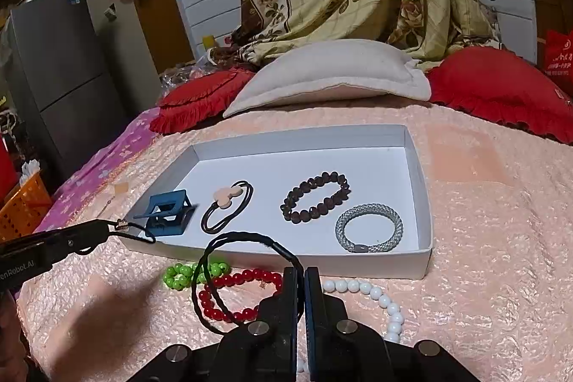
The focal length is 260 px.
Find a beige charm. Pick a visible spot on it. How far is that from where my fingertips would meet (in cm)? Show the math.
Where the fingertips would meet: at (296, 281), depth ≈ 12.9 cm
Beige charm: at (226, 193), depth ≈ 31.2 cm
Forward = object depth - fingertip depth = 31.2 - 12.9 = 18.3 cm
Right of the fingertips ≈ -8.3 cm
Down from the fingertips ≈ -5.5 cm
Distance = sqrt(forward^2 + right^2 + down^2) = sqrt(18.3^2 + (-8.3)^2 + (-5.5)^2) = 20.8 cm
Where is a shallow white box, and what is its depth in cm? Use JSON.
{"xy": [377, 159], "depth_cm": 31.1}
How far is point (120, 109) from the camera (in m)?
1.316
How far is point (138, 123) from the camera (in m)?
0.797
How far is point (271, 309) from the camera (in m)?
0.092
